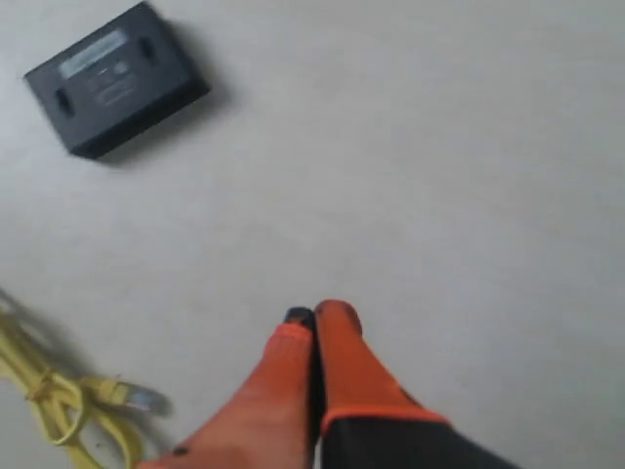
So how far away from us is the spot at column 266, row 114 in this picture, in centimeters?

That's 27.3 centimeters.

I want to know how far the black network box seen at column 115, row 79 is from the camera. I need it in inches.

Around 10.1 inches.

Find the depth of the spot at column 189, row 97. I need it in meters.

It's about 0.270 meters away.

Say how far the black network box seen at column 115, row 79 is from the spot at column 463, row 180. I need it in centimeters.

About 19.3 centimeters, straight-line.

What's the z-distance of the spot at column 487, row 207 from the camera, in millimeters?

Roughly 258 millimeters from the viewpoint.

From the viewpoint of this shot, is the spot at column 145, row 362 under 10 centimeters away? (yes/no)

no

